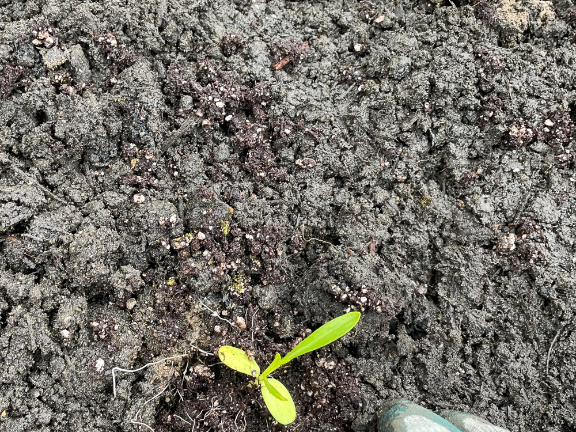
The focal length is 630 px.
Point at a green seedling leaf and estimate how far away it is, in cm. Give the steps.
Location: (322, 336)
Opposite edges: (265, 371), (360, 313)
Size in the image = √((360 - 265)² + (371 - 313)²) = 111 px
Physical size ≈ 4.0 cm
Distance = focal length · physical size / size in the image = 630 · 4.0 / 111 = 22.7 cm
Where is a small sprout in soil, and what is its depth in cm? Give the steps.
Location: (275, 386)
Opposite edges: (256, 382), (359, 316)
Size in the image = √((359 - 256)² + (382 - 316)²) = 122 px
Physical size ≈ 4.5 cm
Distance = focal length · physical size / size in the image = 630 · 4.5 / 122 = 23.2 cm
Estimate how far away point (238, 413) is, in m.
0.244
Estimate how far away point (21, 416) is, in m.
0.229
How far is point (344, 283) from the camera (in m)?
0.251
